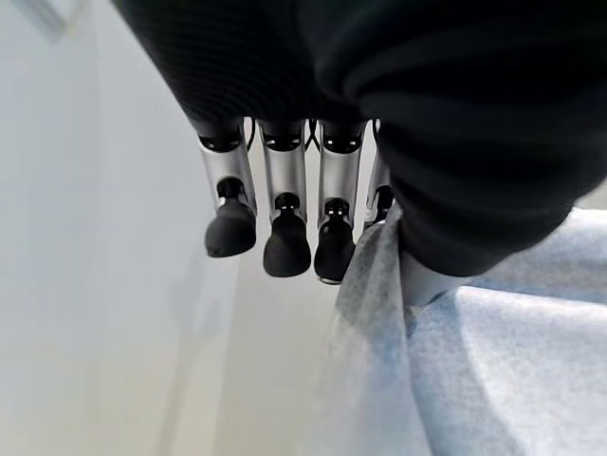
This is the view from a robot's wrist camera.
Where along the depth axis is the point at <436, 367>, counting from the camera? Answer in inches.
Maybe 4.4 in.
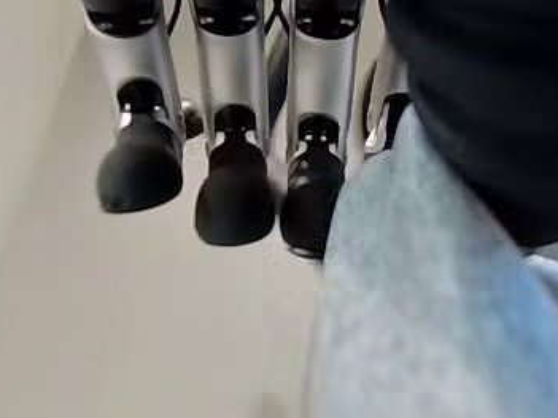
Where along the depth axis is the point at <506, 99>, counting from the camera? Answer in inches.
Maybe 2.6 in.
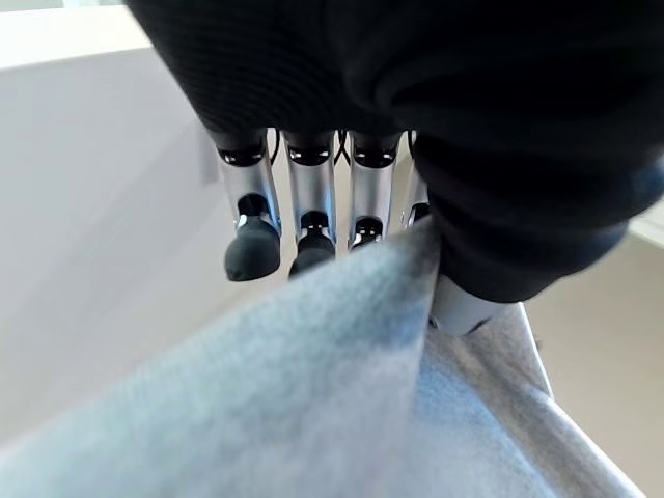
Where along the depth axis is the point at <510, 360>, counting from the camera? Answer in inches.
Maybe 4.9 in.
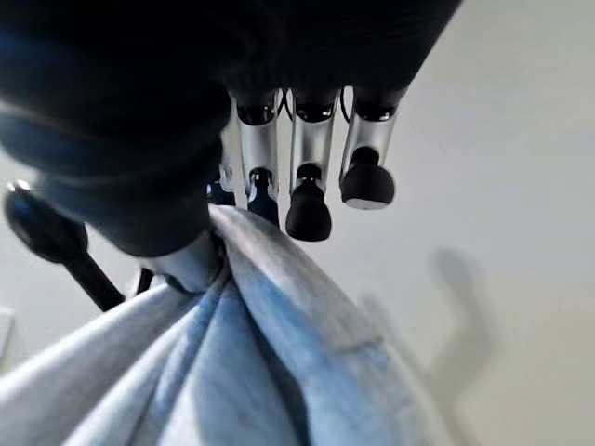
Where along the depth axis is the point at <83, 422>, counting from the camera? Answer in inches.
Maybe 2.6 in.
